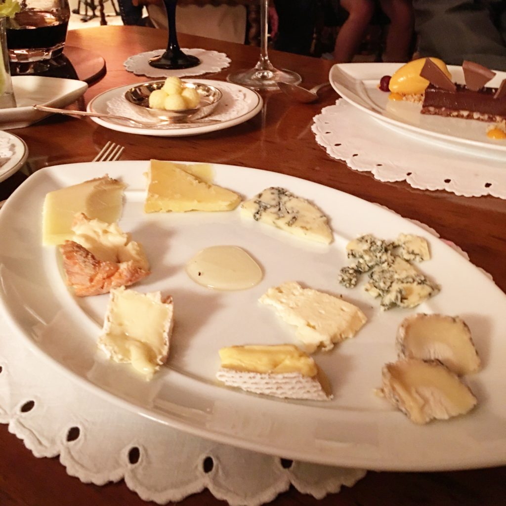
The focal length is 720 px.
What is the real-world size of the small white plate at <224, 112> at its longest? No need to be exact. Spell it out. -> fifteen centimetres
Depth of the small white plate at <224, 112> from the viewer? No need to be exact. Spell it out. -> sixty-four centimetres
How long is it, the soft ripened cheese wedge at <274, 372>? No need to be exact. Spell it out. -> six centimetres
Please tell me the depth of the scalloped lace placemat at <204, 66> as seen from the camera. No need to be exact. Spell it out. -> seventy-nine centimetres
